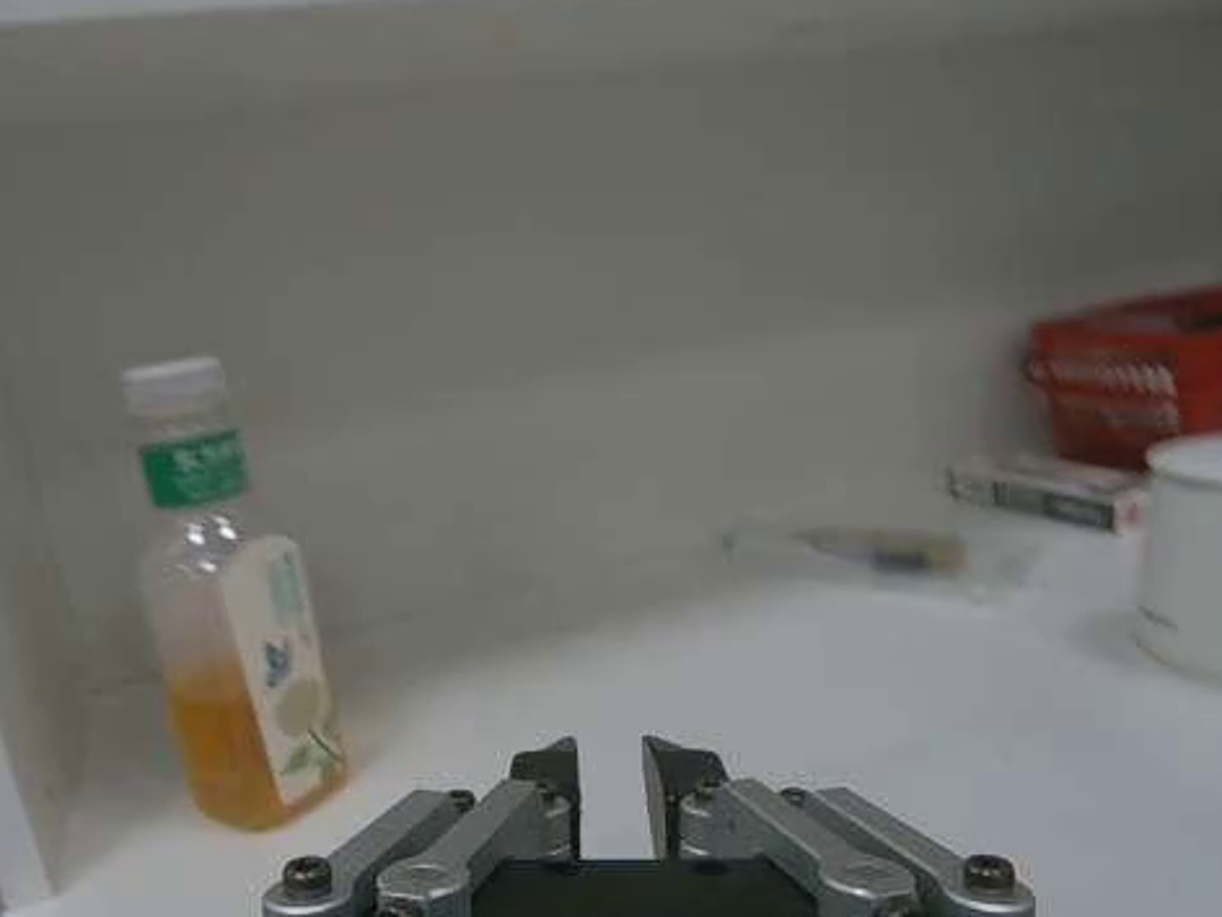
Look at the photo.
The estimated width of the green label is 4 centimetres.
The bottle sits 40 centimetres from the camera.
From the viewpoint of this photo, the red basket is 67 centimetres away.
